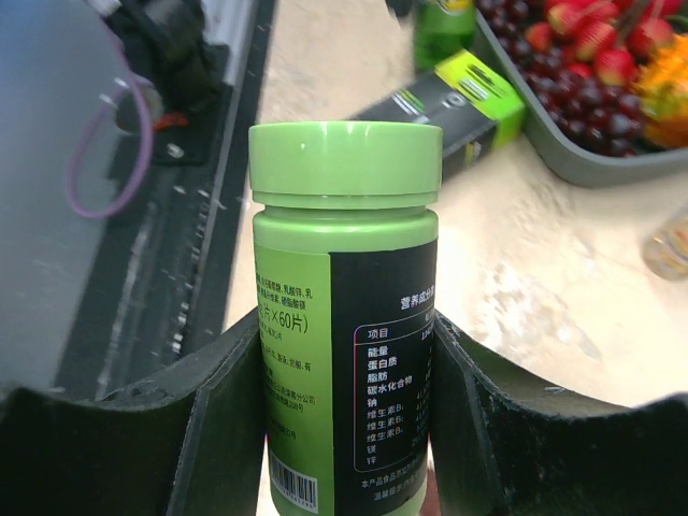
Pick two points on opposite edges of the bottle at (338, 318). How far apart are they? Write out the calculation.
Real size ~ 4.4 cm
Edge pixels: (259, 318), (432, 318)
Size in the image = 432 - 259 = 173 px
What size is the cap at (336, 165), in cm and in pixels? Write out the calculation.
Real size ~ 4.5 cm
Edge pixels: (249, 165), (441, 165)
Size in the image = 441 - 249 = 192 px
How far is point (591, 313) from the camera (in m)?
0.378
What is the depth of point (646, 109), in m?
0.396
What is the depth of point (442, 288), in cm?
40.0
